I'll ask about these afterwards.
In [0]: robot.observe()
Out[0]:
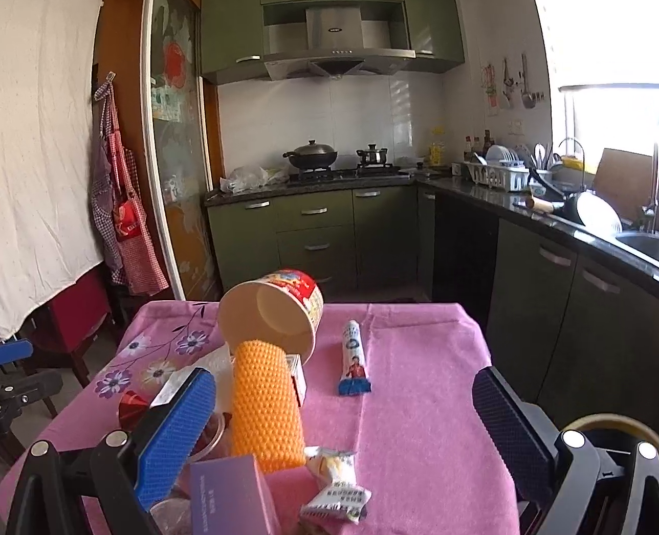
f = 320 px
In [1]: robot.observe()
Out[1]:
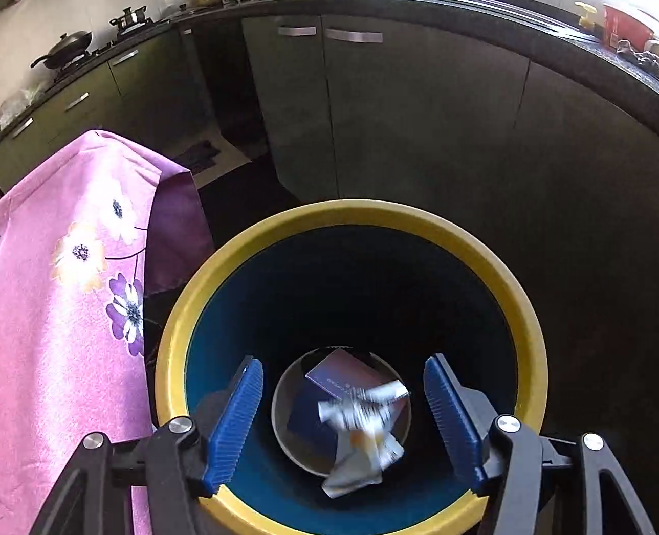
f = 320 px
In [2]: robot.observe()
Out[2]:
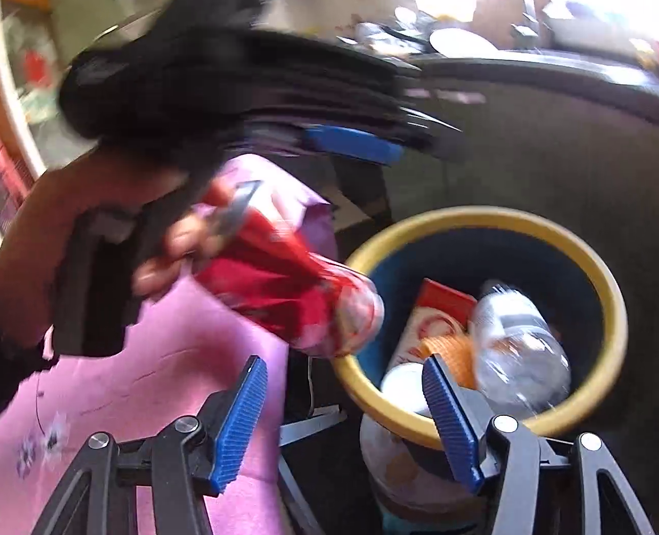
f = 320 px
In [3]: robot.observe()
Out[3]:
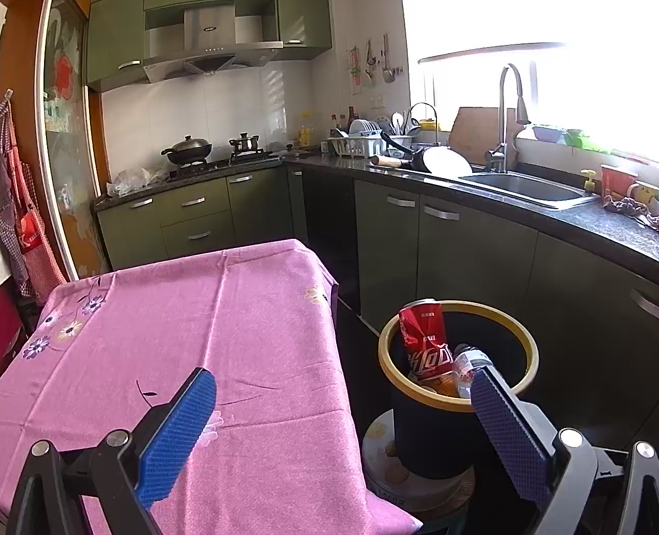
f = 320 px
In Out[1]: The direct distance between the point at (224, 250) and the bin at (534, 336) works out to 21 cm.
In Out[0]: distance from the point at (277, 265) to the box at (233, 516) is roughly 181 cm
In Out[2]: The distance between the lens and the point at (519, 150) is 46 cm.
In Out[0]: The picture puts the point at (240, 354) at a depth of 31 cm.
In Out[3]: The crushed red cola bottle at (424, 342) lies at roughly 43 cm from the camera.
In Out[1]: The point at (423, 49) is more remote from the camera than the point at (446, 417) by 26 cm.
